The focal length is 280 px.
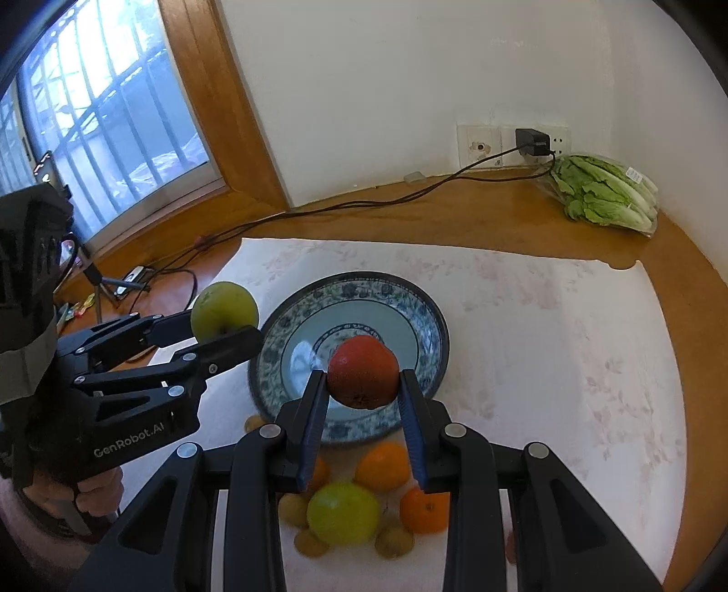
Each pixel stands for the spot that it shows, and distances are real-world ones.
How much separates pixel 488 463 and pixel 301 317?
240 millimetres

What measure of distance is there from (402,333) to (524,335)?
0.110 m

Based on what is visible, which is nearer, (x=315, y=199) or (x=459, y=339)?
(x=459, y=339)

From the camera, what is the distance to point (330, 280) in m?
0.290

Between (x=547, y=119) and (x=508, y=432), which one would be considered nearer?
(x=508, y=432)

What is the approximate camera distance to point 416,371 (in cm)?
21.5

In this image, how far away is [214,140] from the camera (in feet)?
1.200

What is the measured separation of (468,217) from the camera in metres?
0.363

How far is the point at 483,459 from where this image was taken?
0.063m

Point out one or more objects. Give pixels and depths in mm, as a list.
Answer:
- red fruit (363, 371): 109 mm

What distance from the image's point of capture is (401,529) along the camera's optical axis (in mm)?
131

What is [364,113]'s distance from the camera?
0.385m

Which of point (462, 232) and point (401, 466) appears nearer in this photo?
point (401, 466)

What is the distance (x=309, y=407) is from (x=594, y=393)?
0.218 metres

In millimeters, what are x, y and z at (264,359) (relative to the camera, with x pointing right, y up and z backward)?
(-94, -47, -246)

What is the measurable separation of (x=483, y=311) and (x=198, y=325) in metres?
0.232

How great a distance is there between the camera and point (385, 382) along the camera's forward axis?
10.8cm

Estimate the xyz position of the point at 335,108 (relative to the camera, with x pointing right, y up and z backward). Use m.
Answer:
(-0.050, 0.326, -0.374)
